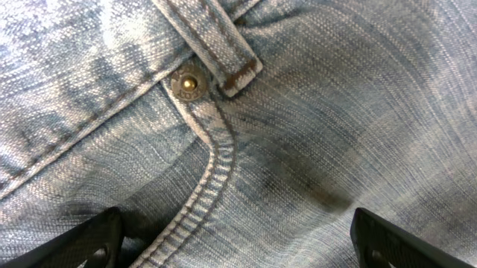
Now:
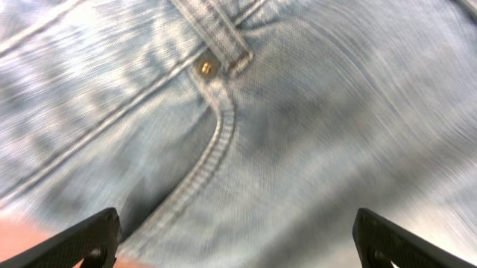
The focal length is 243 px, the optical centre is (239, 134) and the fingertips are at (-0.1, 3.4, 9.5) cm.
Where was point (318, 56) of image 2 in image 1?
[361, 66]
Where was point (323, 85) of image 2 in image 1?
[363, 106]
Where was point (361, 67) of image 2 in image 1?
[422, 81]
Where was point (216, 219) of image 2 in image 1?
out of view
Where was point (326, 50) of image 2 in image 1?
[372, 58]
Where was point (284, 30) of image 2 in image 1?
[312, 25]
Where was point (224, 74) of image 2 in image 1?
[218, 92]
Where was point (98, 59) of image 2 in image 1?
[14, 72]
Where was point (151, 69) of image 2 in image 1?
[106, 84]
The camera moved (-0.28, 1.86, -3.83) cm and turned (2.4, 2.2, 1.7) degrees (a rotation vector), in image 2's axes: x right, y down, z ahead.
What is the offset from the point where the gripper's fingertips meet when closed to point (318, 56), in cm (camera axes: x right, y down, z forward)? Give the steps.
Same point in image 1: (361, 66)
Lens distortion: small
With the camera's turn undone = (361, 66) rotated by (-2.4, -2.2, -1.7) degrees = (346, 75)
Parallax in x = 346 - 318 = 28 px
Pixels from centre = 346 - 239 = 107 px
Depth = (focal length · move right - pixels from centre · move ahead) / parallax = (243 · (-0.28) - 107 · (-3.83)) / 28 = (-68.04 - (-409.81)) / 28 = 341.77 / 28 = 12.2 cm
Right of the camera = (x - centre x) · depth / focal length = (318 - 239) · 12.2 / 243 = 4.0 cm
Down from the camera = (y - centre y) · depth / focal length = (56 - 134) · 12.2 / 243 = -3.9 cm
Offset = (right, down, depth) - fingertips = (4.0, -3.9, 12.2) - (-0.1, 3.4, 9.5) = (4.1, -7.3, 2.7) cm
Between the fingers? no
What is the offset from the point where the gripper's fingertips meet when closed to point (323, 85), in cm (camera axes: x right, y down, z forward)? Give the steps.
Same point in image 1: (363, 106)
Lens distortion: small
With the camera's turn undone = (363, 106) rotated by (-2.4, -2.2, -1.7) degrees = (350, 113)
Parallax in y = 113 - 85 = 28 px
Pixels from centre = 113 - 134 = -21 px
Depth = (focal length · move down - pixels from centre · move ahead) / parallax = (243 · 1.86 - (-21) · (-3.83)) / 28 = (451.98 - 80.43) / 28 = 371.55 / 28 = 13.3 cm
Right of the camera = (x - centre x) · depth / focal length = (323 - 239) · 13.3 / 243 = 4.6 cm
Down from the camera = (y - centre y) · depth / focal length = (85 - 134) · 13.3 / 243 = -2.7 cm
Offset = (right, down, depth) - fingertips = (4.6, -2.7, 13.3) - (-0.1, 3.4, 9.5) = (4.7, -6.1, 3.8) cm
Between the fingers? no
